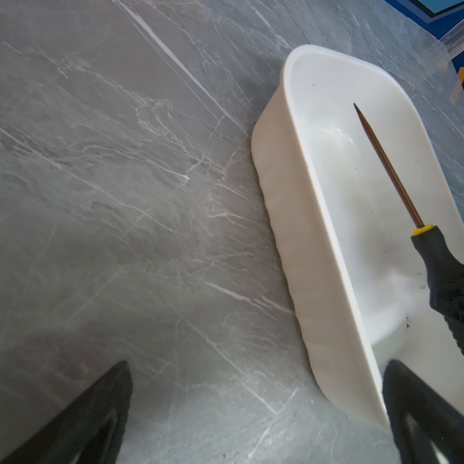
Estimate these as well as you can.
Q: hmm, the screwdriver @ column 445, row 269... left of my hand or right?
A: Pretty sure it's right.
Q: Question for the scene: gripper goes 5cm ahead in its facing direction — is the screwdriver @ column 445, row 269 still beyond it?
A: yep
